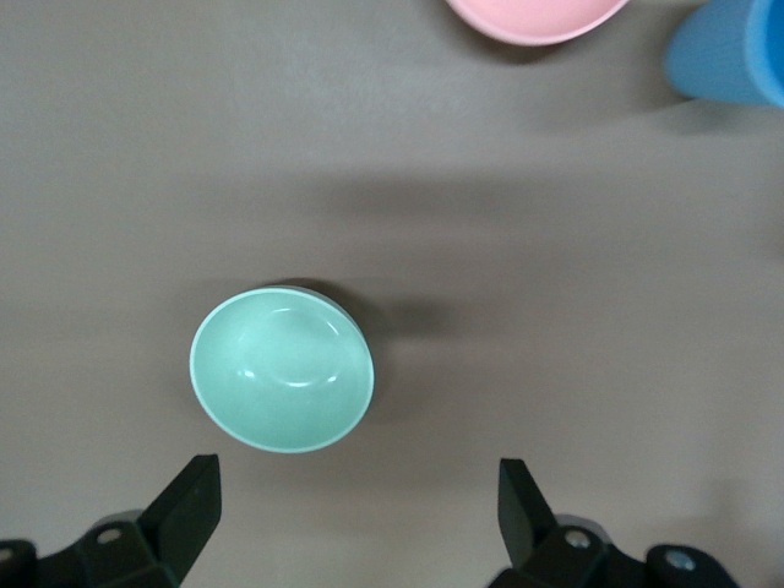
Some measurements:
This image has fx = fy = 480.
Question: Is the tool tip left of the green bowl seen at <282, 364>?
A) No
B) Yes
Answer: A)

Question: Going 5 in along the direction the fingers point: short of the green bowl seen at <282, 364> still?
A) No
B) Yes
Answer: B)

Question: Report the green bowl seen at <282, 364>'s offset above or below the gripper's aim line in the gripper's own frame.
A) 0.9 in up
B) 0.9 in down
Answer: B)

